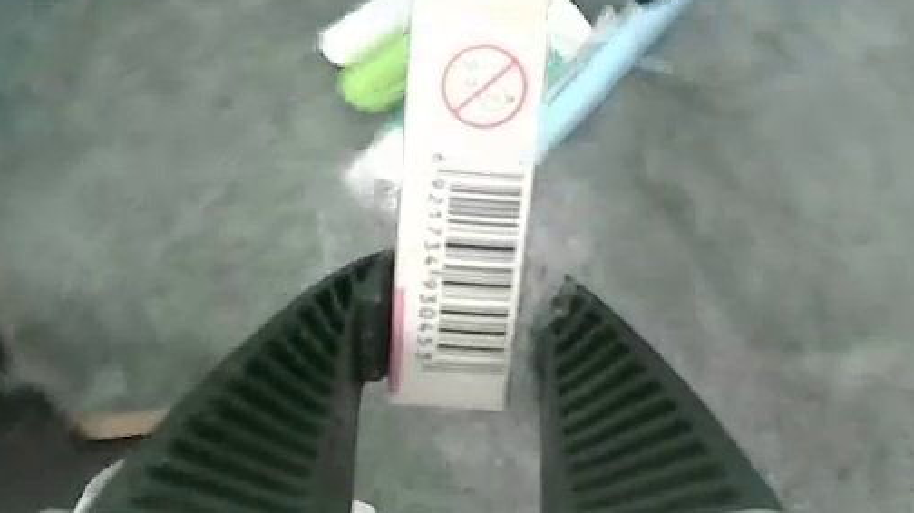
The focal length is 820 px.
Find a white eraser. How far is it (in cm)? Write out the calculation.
Position in the image: (476, 171)
Opposite edges: (402, 170), (532, 180)
Size in pixels = √((532 − 402)² + (180 − 170)²) = 130 px
Actual size ≈ 1.7 cm
Distance = focal length × actual size ÷ size in pixels = 820 × 1.7 ÷ 130 = 10.7 cm
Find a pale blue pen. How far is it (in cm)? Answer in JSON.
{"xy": [671, 8], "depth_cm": 23.9}
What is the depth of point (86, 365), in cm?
24.0
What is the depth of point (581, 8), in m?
0.241
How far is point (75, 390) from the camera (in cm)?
24.0
